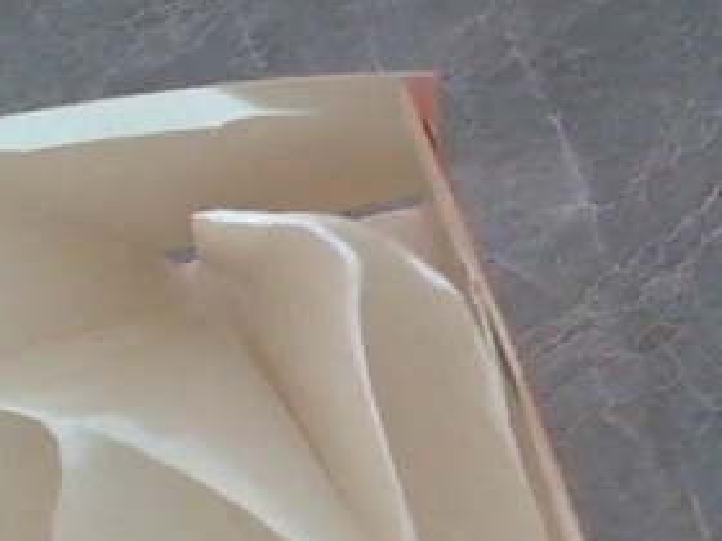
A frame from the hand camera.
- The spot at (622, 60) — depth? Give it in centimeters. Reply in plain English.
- The distance between the lens and the spot at (622, 60) is 22.9 cm.
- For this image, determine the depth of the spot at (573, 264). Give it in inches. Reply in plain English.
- The distance from the camera to the spot at (573, 264) is 8.8 in.
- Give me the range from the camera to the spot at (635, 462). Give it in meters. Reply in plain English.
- Seen from the camera, the spot at (635, 462) lies at a depth of 0.220 m.
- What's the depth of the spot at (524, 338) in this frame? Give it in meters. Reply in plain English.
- Looking through the camera, the spot at (524, 338) is about 0.221 m away.
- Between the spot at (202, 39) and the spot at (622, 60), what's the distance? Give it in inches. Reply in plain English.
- The distance of the spot at (202, 39) from the spot at (622, 60) is about 3.8 in.
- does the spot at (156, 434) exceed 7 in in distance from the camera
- Nope.
